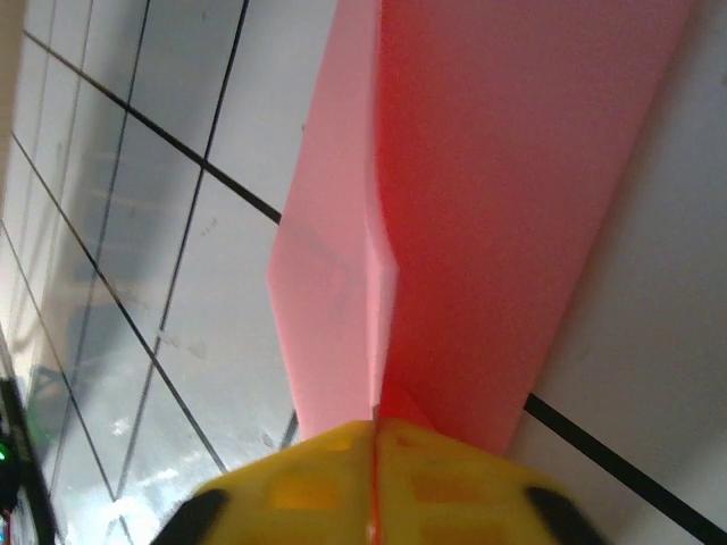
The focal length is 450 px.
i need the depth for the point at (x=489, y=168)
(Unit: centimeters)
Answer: Its depth is about 10.0 cm.
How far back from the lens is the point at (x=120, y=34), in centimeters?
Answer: The depth is 25.9 cm.
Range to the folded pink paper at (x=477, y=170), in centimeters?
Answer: Roughly 10.2 cm.
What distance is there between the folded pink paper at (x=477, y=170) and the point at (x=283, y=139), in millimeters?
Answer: It comes to 77 mm.
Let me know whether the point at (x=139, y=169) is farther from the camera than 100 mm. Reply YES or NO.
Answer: YES
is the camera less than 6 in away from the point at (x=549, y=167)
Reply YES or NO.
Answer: YES
